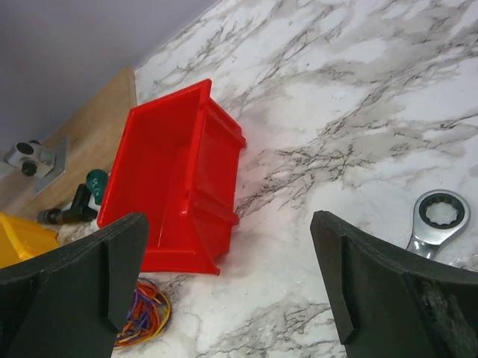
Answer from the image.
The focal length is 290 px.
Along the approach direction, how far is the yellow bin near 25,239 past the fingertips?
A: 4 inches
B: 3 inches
A
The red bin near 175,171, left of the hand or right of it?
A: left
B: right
A
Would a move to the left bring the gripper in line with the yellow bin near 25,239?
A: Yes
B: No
A
